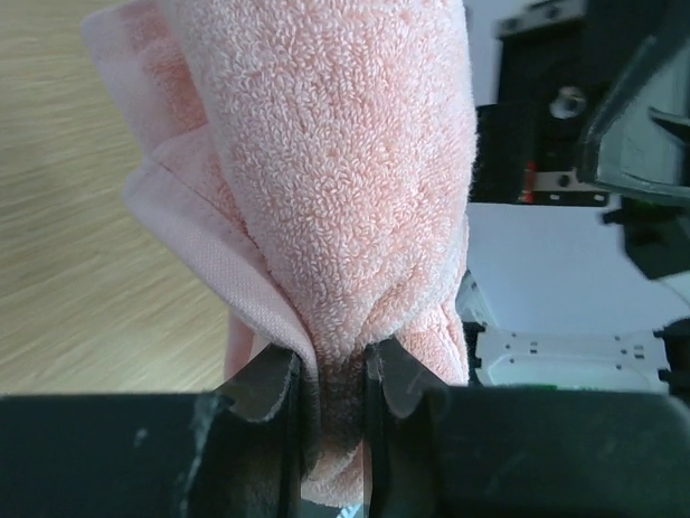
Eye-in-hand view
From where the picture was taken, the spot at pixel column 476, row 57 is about 27 inches away.
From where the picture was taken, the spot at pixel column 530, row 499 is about 1 inch away.
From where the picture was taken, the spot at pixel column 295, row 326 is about 4 inches away.
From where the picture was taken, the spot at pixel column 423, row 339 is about 5 inches away.
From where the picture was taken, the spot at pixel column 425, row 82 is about 4 inches away.
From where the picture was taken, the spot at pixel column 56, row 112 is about 16 inches away.
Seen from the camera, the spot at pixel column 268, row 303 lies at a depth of 4 inches.
